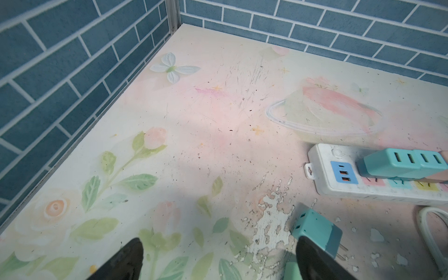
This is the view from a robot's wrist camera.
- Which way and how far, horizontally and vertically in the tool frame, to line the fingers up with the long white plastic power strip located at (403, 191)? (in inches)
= right by 11.2 / down by 2.6
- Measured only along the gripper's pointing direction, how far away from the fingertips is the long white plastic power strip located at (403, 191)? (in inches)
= 4.8
